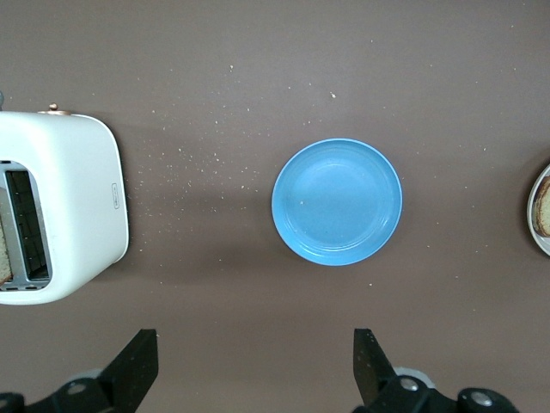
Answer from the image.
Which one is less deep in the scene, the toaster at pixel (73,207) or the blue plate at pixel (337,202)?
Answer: the toaster
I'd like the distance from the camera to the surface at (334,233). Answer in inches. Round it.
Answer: 21 in
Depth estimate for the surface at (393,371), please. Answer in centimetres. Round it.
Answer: 11 cm
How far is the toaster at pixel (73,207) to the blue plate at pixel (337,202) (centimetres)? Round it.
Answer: 36 cm
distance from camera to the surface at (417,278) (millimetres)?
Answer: 560 mm
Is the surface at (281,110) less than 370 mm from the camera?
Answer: no
